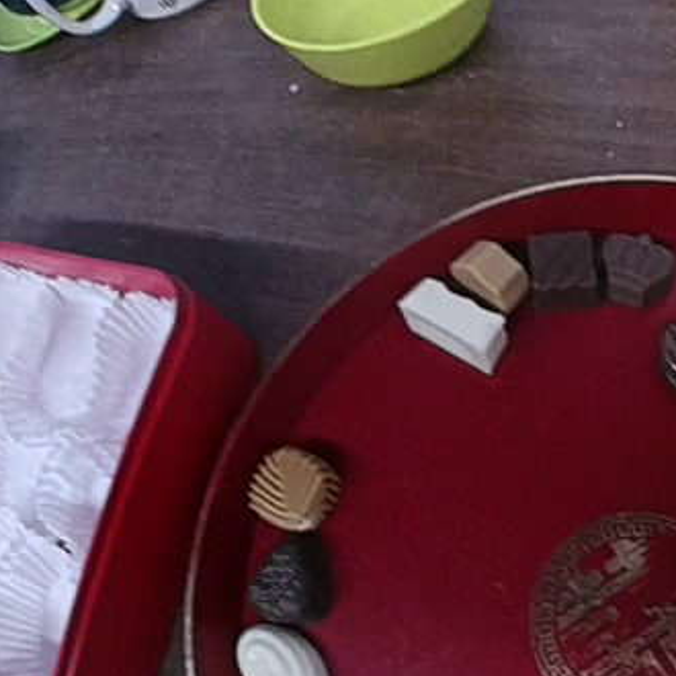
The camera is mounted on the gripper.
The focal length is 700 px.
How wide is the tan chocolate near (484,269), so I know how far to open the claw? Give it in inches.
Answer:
That'd be about 0.7 in.
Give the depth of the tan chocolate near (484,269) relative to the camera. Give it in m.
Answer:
It's about 0.235 m away.
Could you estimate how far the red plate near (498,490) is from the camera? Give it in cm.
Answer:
It's about 23.6 cm away.
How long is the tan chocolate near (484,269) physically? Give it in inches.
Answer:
Probably 1.0 in.
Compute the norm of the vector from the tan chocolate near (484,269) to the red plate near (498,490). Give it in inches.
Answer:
Somewhere around 3.0 in.
